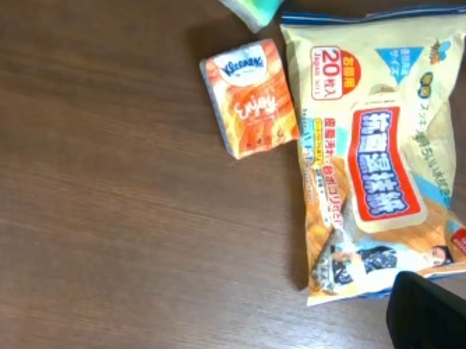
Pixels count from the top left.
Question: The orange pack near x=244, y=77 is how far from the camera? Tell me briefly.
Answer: The camera sees the orange pack near x=244, y=77 at a depth of 31.1 cm.

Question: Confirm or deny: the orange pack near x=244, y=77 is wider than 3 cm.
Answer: Yes.

